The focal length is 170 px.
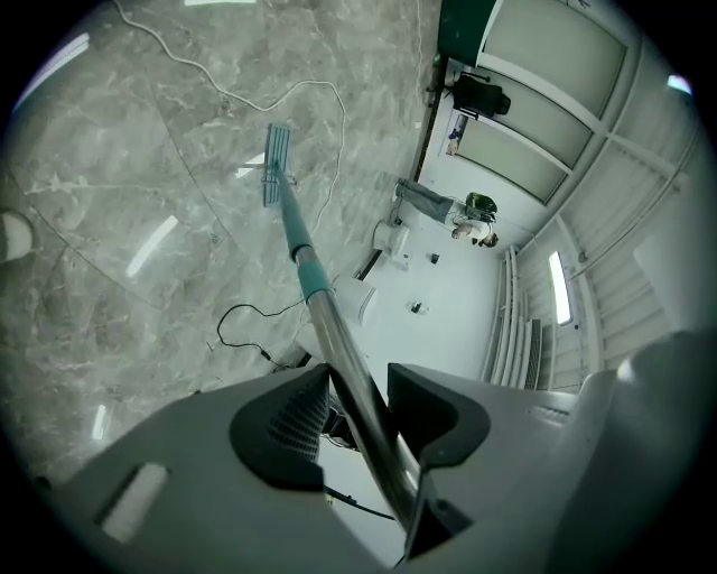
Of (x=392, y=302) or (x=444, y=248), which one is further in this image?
(x=444, y=248)

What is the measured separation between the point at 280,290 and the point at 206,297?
51.2 cm

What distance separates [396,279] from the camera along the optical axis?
2.871 metres

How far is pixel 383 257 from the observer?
3092 mm

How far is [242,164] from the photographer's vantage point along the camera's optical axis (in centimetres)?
46.8

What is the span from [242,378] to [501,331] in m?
3.523

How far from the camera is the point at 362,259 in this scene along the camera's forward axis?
252.0 centimetres

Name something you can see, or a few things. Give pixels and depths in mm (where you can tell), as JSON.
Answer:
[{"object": "pole", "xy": [356, 387], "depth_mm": 91}, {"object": "teal sleeve", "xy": [313, 277]}]

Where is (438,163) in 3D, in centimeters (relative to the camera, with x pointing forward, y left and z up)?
(260.6, -151.9, 232.9)

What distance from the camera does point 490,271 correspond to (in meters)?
2.935

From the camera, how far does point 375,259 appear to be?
3.059 m

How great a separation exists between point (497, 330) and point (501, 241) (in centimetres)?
200.5

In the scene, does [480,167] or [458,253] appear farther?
[458,253]

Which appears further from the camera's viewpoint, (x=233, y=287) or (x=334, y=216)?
(x=334, y=216)

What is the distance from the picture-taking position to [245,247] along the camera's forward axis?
681 mm

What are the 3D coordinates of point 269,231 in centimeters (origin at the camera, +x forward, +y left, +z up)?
(76.5, 44.2, 27.3)

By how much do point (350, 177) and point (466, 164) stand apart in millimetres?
2719

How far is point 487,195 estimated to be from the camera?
2.540 m
